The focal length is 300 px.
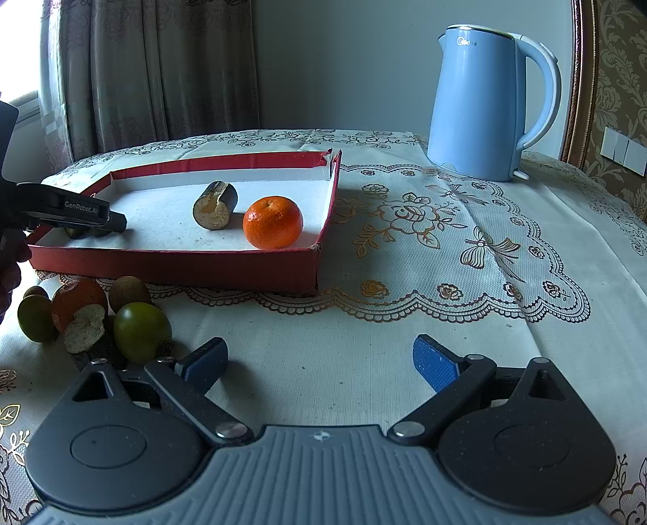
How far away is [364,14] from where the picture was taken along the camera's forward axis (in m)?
0.80

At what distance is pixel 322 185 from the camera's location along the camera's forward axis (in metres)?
0.32

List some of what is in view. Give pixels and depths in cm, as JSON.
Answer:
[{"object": "tablecloth", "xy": [444, 242], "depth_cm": 23.9}]

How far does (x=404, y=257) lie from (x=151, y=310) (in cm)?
17.6

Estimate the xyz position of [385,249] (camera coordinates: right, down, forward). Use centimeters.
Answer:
(5.1, -1.5, 23.3)

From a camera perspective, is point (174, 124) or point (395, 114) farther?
point (395, 114)

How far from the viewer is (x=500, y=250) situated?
23.1 centimetres

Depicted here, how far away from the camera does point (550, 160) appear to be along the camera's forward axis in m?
0.53

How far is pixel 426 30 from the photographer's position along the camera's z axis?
0.74 metres

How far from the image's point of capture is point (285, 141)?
497mm

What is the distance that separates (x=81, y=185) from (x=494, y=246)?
0.64 m

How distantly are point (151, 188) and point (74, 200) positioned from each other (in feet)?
0.65

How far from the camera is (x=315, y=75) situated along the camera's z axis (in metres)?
1.02

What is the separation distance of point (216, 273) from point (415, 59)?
3.424ft

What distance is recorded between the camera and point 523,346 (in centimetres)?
14.8

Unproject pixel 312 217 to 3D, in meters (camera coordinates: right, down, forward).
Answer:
(-0.007, -0.045, 0.266)

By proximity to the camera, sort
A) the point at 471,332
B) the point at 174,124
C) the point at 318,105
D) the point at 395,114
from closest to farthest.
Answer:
the point at 471,332 → the point at 174,124 → the point at 395,114 → the point at 318,105

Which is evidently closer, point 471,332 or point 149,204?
point 471,332
